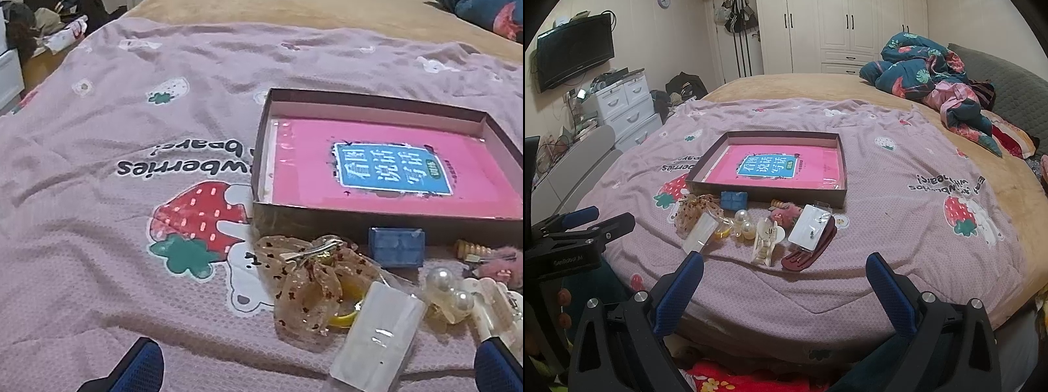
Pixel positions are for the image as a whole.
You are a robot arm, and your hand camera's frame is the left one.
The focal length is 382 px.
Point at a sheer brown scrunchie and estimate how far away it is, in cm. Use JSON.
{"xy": [310, 284], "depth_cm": 25.1}
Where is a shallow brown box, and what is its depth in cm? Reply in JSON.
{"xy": [521, 172], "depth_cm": 40.5}
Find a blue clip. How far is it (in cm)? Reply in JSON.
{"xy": [395, 247], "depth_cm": 29.2}
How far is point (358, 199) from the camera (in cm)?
36.7
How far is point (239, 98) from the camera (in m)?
0.475
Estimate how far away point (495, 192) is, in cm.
40.3
